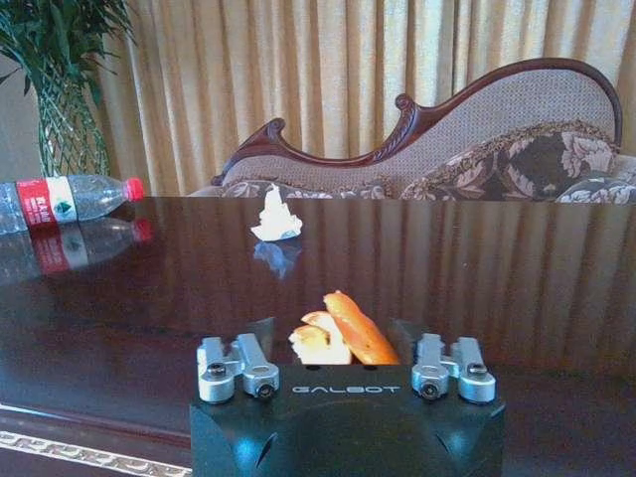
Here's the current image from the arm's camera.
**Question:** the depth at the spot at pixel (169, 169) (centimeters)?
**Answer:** ~251.1 centimeters

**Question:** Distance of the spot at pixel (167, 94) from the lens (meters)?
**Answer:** ~2.357 meters

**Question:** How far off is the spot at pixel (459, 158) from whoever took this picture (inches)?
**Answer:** ~55.2 inches

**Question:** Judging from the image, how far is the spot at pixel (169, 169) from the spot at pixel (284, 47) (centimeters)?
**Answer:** ~105.4 centimeters

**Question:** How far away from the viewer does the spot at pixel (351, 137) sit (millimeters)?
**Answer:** ~2215 millimeters

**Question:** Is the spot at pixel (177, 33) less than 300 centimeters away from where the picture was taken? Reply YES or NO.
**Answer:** YES

